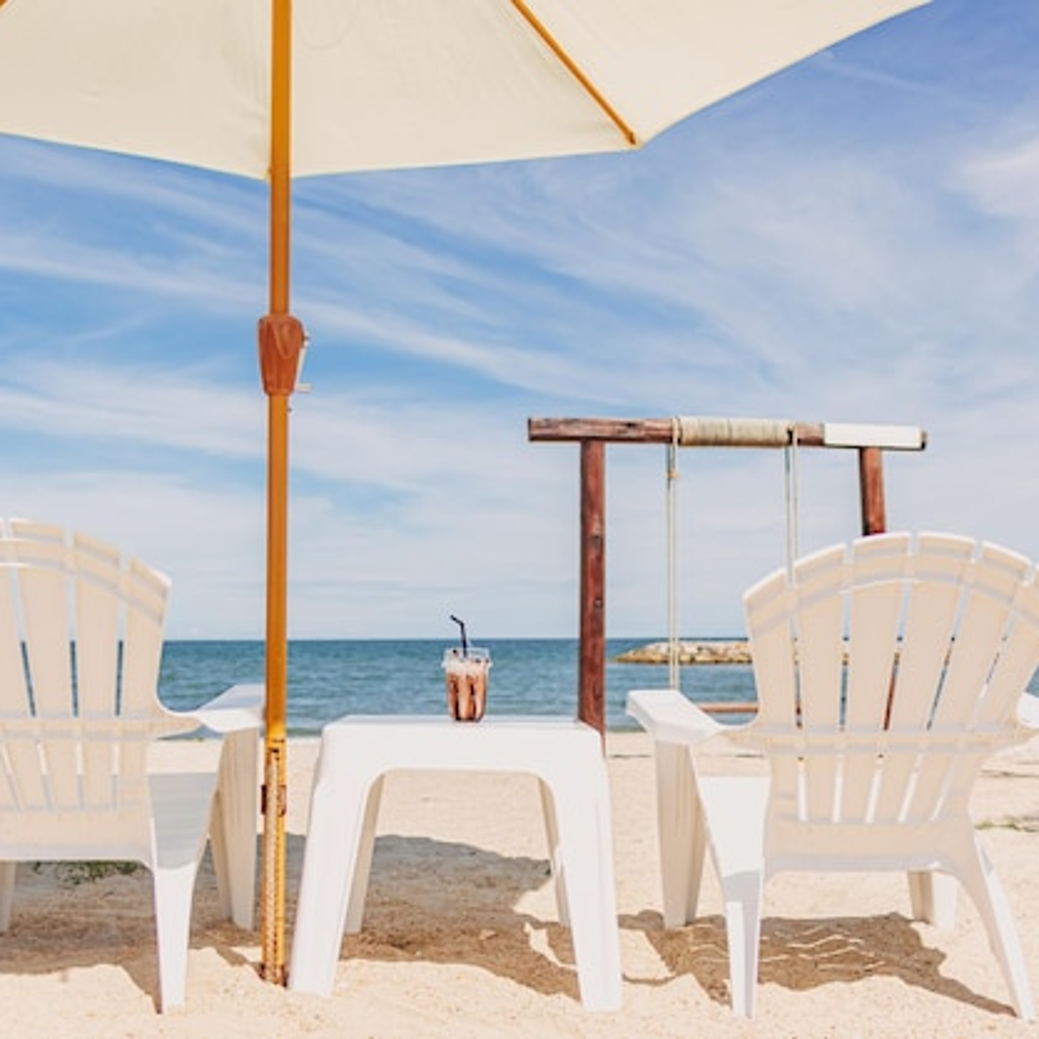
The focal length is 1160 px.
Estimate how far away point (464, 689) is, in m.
2.789
